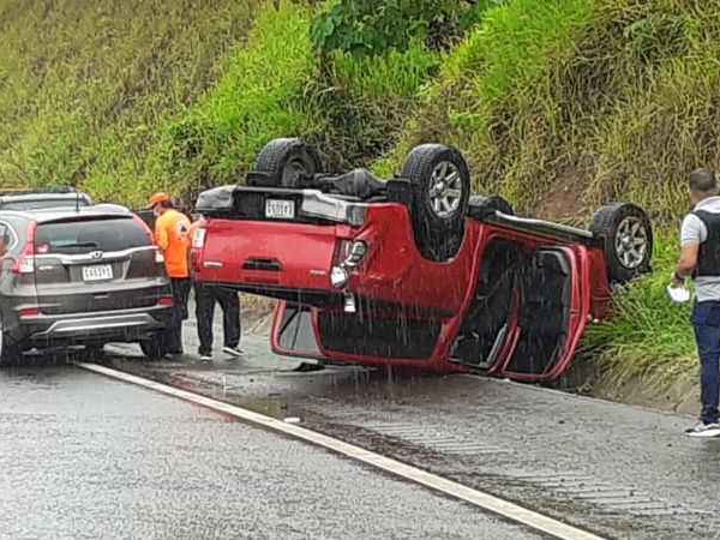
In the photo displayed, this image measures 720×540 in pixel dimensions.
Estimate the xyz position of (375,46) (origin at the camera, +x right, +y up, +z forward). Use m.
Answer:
(0.19, 2.84, 18.63)

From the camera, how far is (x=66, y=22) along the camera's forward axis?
3830 cm

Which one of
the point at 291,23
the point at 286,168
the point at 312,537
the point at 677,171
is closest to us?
the point at 312,537

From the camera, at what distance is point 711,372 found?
978 cm

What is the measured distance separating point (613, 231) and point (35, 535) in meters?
6.93

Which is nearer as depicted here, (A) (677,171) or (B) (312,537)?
(B) (312,537)

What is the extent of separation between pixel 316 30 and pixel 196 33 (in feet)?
44.1

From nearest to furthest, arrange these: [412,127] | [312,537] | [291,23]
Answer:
[312,537], [412,127], [291,23]

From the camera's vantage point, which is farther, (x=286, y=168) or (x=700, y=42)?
(x=700, y=42)

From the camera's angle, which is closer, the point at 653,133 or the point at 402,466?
the point at 402,466

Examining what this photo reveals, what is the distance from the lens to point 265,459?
9093mm

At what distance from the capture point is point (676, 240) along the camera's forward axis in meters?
14.1

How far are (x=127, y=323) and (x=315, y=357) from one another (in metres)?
2.49

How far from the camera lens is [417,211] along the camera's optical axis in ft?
38.0

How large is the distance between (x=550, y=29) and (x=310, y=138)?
17.8 ft

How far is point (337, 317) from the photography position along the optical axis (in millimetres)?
12726

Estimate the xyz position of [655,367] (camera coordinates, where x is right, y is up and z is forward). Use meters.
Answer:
(2.38, -0.79, 11.79)

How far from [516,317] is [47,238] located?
4.92m

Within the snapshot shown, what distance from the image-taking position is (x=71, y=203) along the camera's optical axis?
20.5 m

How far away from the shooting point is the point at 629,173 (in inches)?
602

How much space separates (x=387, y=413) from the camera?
10.9 m

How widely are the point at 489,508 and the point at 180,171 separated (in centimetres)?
1685

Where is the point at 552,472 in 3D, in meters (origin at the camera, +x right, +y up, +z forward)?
(1.15, -1.21, 8.74)
